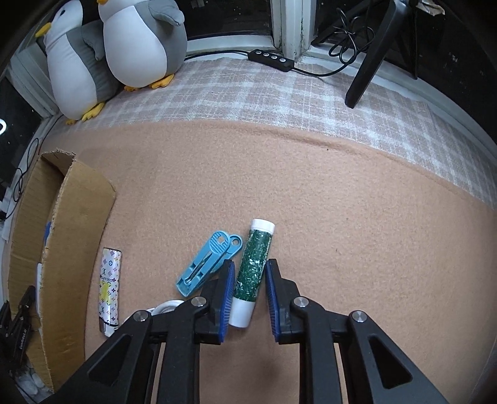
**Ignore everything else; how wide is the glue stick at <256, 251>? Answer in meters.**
approx. 0.014 m

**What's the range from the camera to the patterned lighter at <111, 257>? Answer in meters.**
approx. 0.131 m

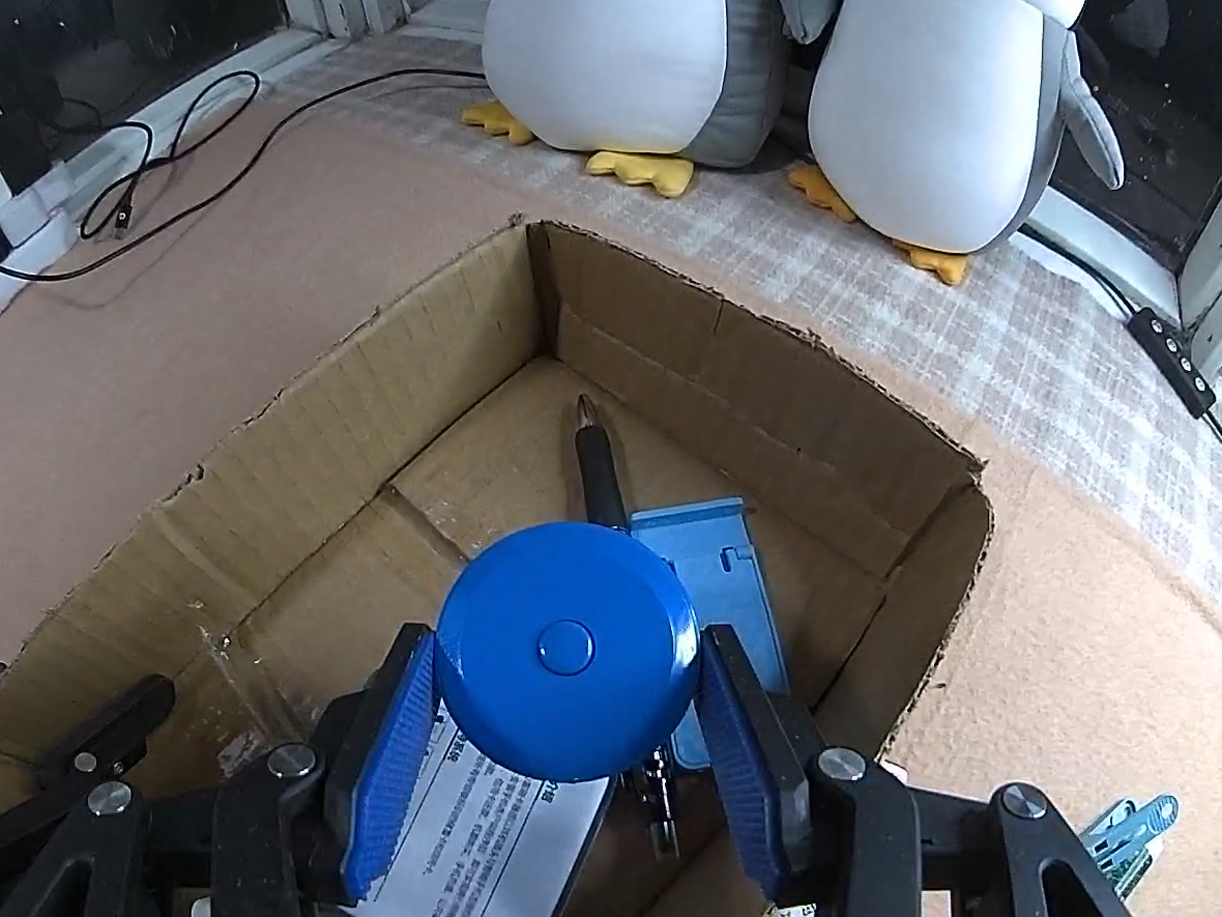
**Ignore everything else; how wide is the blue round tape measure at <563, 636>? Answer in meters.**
approx. 0.047 m

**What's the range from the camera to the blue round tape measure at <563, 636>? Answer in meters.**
approx. 0.110 m

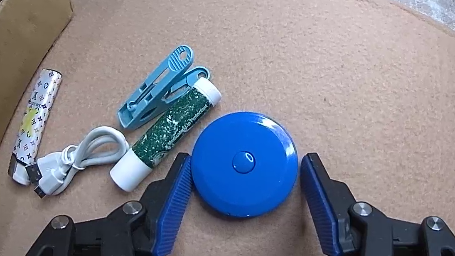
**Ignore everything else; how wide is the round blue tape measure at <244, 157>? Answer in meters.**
approx. 0.049 m

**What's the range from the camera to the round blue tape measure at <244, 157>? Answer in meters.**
approx. 0.113 m

